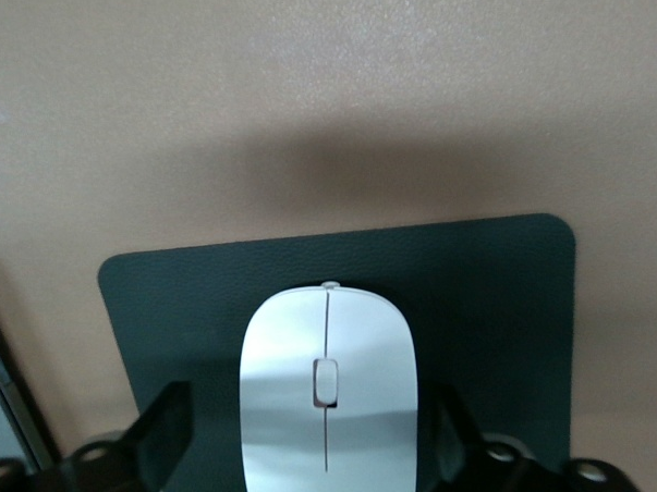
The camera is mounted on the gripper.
Input: How should I move — left/right, up/down — so the gripper aims at the mouse at pixel (329, 378), in cm? A rough figure will do. Format: JSON Use signs: + is right and down.
Output: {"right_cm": 1, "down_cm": -2}
